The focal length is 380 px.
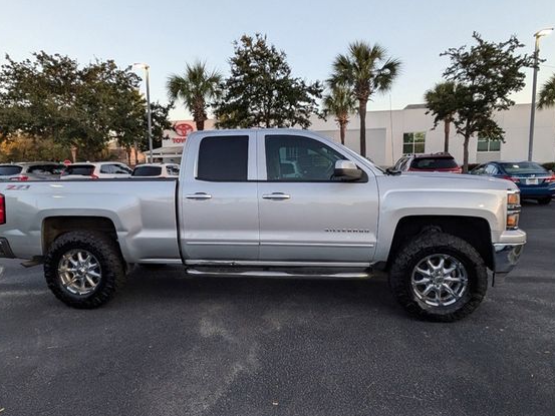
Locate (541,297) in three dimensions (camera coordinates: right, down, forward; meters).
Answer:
(3.13, 1.06, 4.60)

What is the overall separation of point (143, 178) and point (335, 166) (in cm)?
221

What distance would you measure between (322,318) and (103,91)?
2000 centimetres

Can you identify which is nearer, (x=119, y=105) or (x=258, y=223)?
(x=258, y=223)

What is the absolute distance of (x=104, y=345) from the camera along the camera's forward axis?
346 cm

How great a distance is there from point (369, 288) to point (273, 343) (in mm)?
1943

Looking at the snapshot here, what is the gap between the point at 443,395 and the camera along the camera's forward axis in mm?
2770

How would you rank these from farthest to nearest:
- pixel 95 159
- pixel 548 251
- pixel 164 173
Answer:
1. pixel 95 159
2. pixel 164 173
3. pixel 548 251

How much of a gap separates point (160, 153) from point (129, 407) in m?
29.0

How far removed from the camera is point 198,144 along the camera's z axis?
4331mm

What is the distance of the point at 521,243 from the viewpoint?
12.6 feet

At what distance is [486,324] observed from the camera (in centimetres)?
390

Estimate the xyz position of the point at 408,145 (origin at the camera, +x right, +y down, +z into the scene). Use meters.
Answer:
(10.73, -5.10, 31.24)

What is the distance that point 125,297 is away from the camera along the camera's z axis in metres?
4.68

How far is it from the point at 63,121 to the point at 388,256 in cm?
1902

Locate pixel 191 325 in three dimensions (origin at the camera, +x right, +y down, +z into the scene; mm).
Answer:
(-898, 1217, 3875)

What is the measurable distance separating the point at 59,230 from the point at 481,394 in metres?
4.57

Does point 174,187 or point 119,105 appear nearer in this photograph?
point 174,187

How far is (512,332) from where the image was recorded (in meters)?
3.73

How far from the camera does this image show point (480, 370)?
308 centimetres

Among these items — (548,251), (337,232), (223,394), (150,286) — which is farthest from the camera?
(548,251)

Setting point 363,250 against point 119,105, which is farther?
point 119,105

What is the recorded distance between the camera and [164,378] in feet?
9.69
